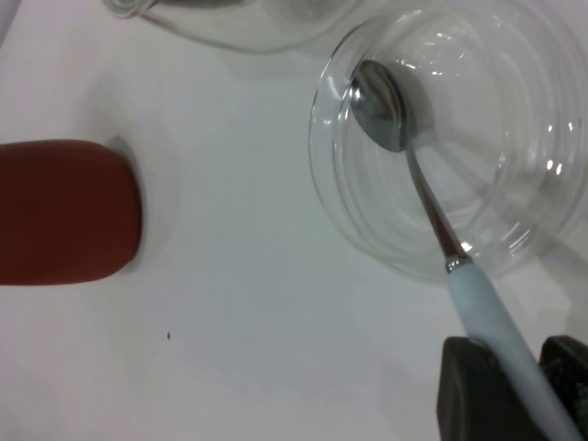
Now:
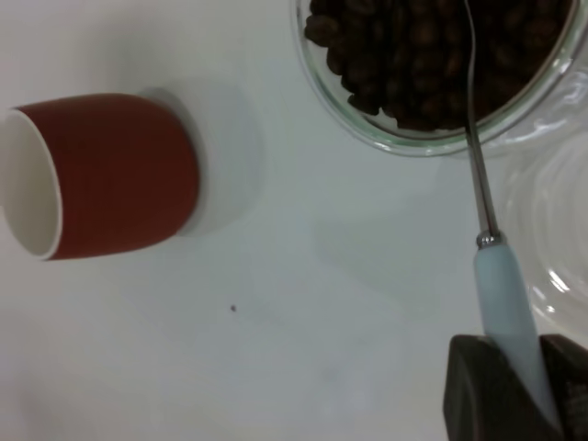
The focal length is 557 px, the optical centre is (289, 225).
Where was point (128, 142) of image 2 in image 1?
[60, 173]
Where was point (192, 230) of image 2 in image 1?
[140, 267]
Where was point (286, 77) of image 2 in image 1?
[189, 100]
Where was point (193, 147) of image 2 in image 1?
[137, 185]
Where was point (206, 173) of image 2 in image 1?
[146, 207]
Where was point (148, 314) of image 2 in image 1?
[115, 364]
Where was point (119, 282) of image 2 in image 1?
[97, 335]
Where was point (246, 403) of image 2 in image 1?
out of view
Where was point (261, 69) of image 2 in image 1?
[174, 98]
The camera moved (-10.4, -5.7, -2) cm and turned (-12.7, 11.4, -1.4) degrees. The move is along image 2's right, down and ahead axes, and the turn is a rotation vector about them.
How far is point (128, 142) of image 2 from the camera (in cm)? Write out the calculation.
Same point in image 1: (60, 173)
Lens distortion: small
Without the rotation = (60, 173) rotated by (12.7, -11.4, 1.4) degrees = (-97, 21)
Shift in x = -97 - 128 = -225 px
Pixels from centre = -97 - 289 = -386 px
Depth = (focal length * move right - pixels from centre * move ahead) / shift = (557 * (-10.4) - (-386) * (-2)) / (-225) = (-5792.8 - 772) / (-225) = -6564.8 / (-225) = 29.2 cm
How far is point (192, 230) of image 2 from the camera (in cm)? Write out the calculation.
Same point in image 1: (140, 267)
Lens distortion: small
Without the rotation = (140, 267) rotated by (12.7, -11.4, 1.4) degrees = (11, 135)
Shift in x = 11 - 192 = -181 px
Pixels from centre = 11 - 289 = -278 px
Depth = (focal length * move right - pixels from centre * move ahead) / shift = (557 * (-10.4) - (-278) * (-2)) / (-181) = (-5792.8 - 556) / (-181) = -6348.8 / (-181) = 35.1 cm
